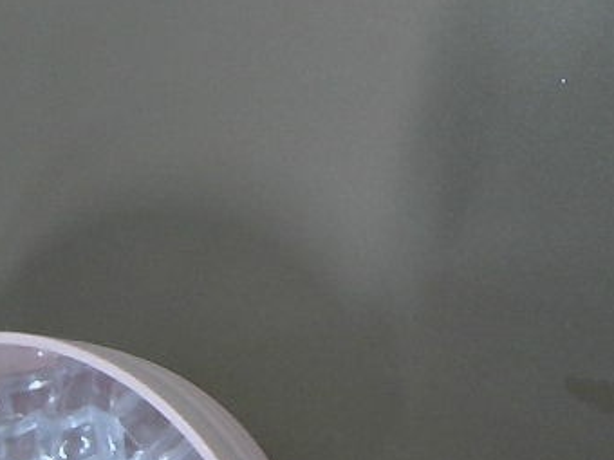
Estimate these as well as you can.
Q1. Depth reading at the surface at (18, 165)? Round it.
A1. 39 cm

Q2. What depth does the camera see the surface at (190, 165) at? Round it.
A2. 36 cm

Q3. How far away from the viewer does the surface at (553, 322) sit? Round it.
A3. 31 cm

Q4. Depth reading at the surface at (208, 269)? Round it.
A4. 36 cm

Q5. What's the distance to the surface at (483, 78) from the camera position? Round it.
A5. 32 cm

